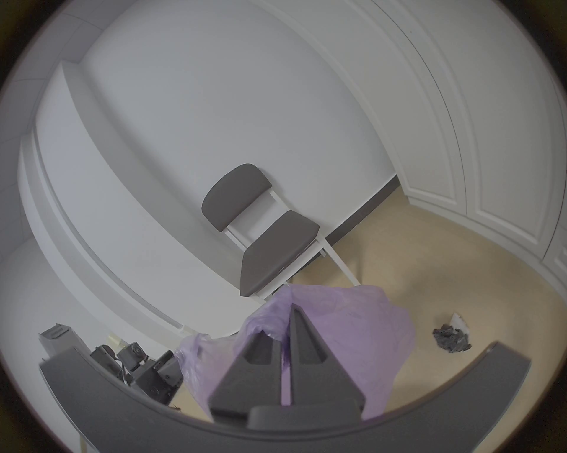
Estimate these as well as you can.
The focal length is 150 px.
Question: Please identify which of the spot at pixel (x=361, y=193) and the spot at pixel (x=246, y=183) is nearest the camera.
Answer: spot at pixel (x=246, y=183)

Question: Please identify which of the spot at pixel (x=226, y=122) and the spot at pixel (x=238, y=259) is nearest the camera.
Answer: spot at pixel (x=226, y=122)

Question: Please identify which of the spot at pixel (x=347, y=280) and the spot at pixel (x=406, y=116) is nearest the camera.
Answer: spot at pixel (x=406, y=116)

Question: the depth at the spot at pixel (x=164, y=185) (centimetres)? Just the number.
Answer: 75.7

